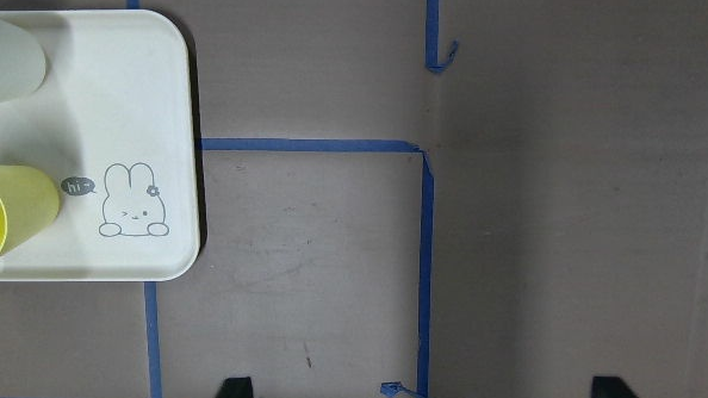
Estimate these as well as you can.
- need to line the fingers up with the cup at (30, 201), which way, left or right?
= left
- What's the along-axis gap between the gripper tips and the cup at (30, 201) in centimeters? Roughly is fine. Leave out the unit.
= 26
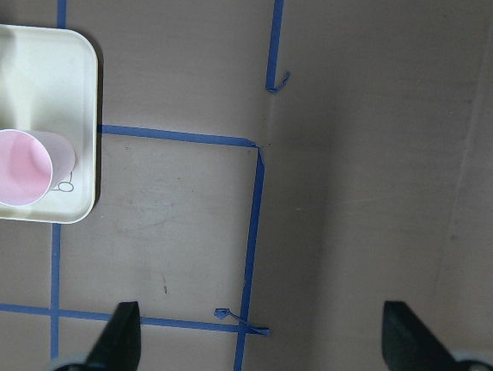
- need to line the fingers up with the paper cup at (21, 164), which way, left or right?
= left
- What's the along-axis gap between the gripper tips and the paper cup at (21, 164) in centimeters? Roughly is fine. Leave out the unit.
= 29
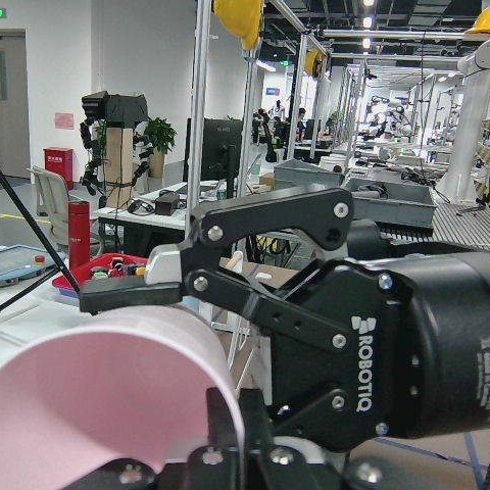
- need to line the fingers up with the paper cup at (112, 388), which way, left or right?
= left
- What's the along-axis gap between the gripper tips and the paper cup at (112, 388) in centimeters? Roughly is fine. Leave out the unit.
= 5
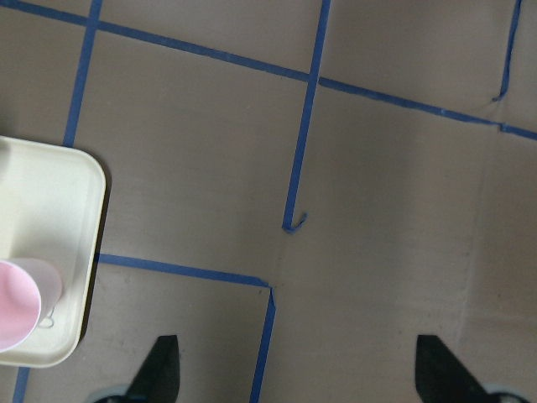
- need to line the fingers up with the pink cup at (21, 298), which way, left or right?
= left
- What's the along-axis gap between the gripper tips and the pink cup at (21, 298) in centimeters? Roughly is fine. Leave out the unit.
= 22
